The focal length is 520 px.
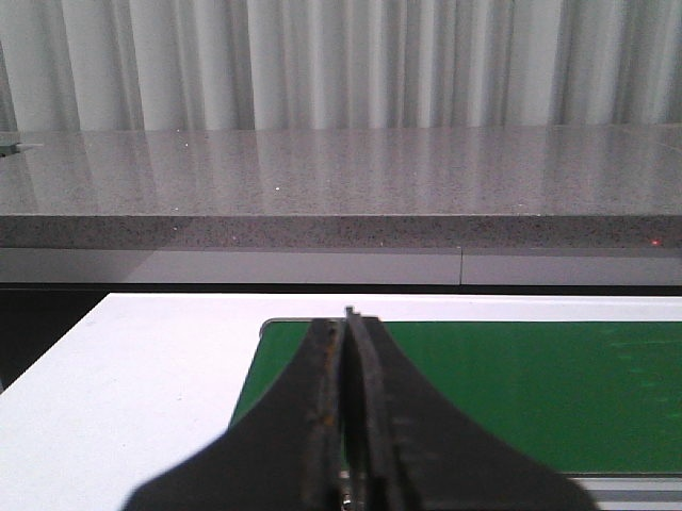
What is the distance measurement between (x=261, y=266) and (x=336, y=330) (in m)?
0.510

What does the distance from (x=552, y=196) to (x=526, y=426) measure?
38.6 centimetres

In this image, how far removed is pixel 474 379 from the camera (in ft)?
1.106

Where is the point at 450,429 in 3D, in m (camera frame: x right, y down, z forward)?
(0.015, 0.027, 0.073)

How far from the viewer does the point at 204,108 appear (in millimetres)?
1162

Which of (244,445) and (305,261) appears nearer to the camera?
(244,445)

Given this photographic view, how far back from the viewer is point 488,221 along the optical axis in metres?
0.563

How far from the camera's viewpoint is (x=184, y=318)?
1.851 feet

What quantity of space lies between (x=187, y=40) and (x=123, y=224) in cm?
64.8

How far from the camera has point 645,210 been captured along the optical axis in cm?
55.6

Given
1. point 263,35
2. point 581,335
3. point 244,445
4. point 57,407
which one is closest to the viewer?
point 244,445

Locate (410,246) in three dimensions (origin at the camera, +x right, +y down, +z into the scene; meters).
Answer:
(0.077, 0.016, 0.581)

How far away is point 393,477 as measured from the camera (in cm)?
6.6

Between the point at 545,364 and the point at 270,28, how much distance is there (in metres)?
0.939

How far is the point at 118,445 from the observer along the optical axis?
0.385 meters

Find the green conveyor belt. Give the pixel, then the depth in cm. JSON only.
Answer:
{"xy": [533, 389], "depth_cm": 32.5}

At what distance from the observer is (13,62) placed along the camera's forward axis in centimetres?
113.2

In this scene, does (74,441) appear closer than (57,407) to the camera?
Yes
